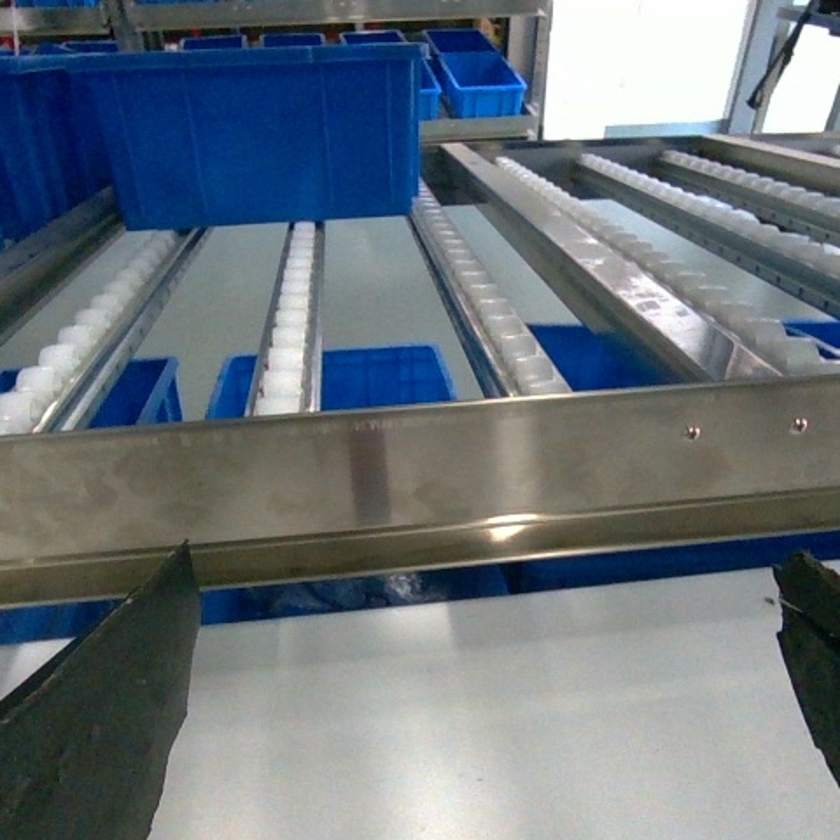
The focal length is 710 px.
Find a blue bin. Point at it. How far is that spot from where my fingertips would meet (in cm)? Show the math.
Where the fingertips would meet: pixel (485, 599), depth ≈ 10.0 cm
Blue bin: pixel (303, 132), depth ≈ 71.5 cm
Ahead = object depth - fingertip depth = 71.5 - 10.0 = 61.5 cm
Right of the fingertips ≈ -13.0 cm
Down from the fingertips ≈ -33.5 cm
Total distance = sqrt(ahead^2 + right^2 + down^2) = sqrt(61.5^2 + (-13.0)^2 + (-33.5)^2) = 71.2 cm
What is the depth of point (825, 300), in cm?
60.1
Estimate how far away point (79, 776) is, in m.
0.071
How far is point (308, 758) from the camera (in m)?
0.364
